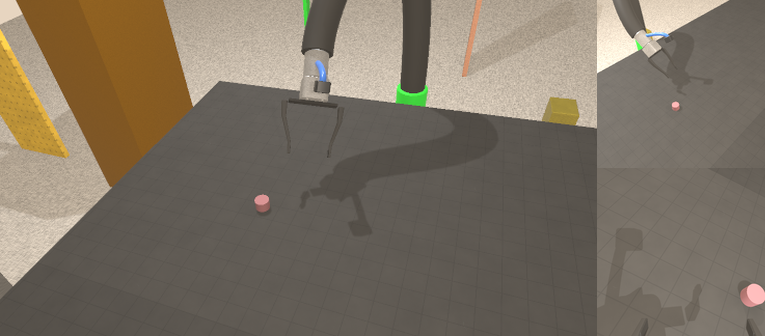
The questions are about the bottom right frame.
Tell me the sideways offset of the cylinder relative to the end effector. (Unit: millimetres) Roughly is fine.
I'd say 84 mm to the right.
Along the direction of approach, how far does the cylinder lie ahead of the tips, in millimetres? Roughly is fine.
About 101 mm.
